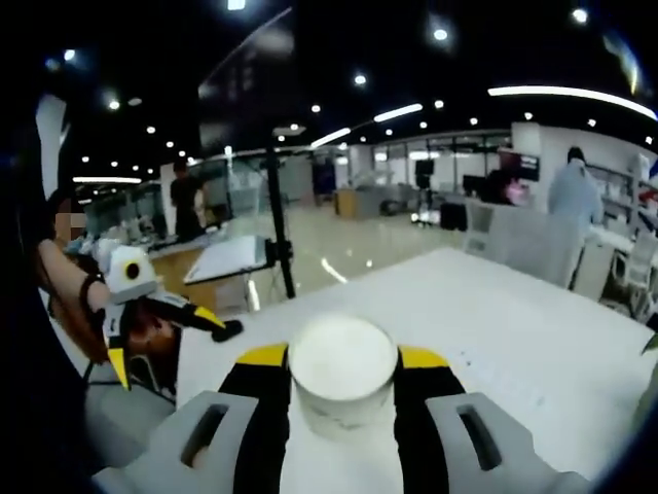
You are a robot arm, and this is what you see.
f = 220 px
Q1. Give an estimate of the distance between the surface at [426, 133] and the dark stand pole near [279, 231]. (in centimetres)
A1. About 551.5 cm.

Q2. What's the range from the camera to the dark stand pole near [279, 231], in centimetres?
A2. About 72.0 cm.

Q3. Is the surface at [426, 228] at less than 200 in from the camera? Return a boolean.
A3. True

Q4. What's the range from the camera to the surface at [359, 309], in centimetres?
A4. About 60.9 cm.

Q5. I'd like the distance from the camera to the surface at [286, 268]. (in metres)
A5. About 0.772 m.

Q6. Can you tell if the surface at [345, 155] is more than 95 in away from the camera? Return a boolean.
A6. True

